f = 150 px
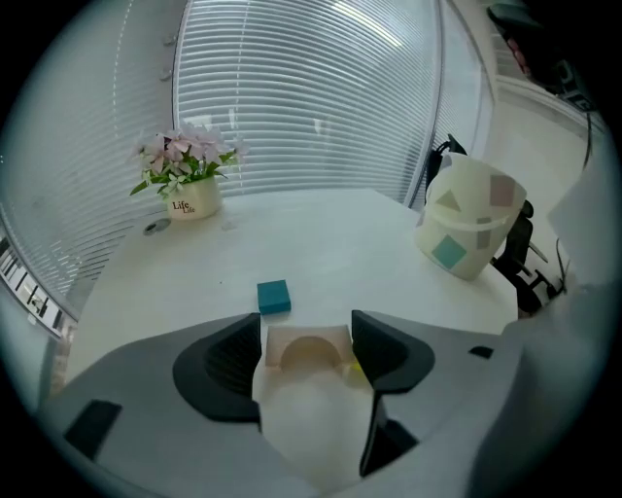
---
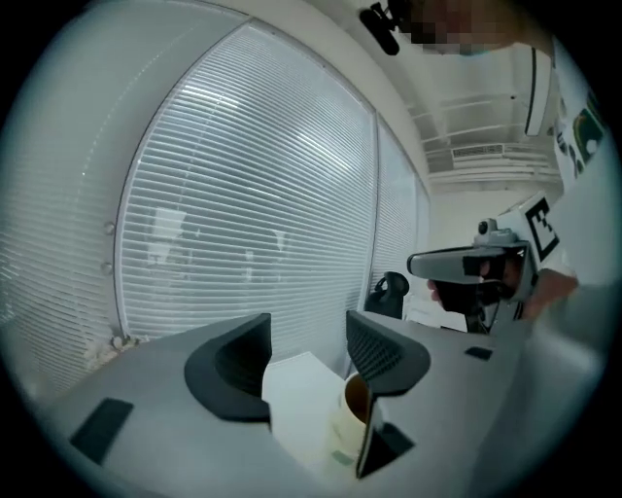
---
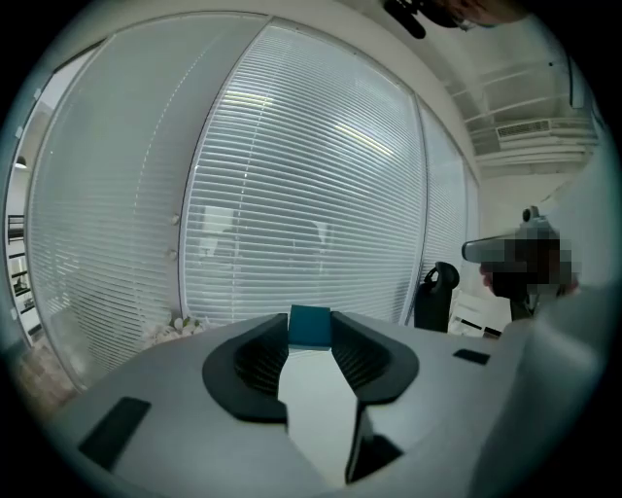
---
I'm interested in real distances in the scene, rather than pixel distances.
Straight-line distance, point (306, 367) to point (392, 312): 562 mm.
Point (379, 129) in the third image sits 542 mm from the camera.
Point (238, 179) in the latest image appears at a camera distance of 364 mm.
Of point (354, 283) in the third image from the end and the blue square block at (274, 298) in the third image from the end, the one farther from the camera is point (354, 283) in the third image from the end.
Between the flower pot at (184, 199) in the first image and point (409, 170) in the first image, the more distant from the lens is point (409, 170) in the first image.
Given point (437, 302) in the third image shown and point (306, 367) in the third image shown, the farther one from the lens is point (437, 302) in the third image shown.
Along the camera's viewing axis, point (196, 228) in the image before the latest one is 327 mm out.
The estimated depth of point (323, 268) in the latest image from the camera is 503 mm.
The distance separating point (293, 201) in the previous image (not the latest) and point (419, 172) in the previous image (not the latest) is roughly 2285 mm.
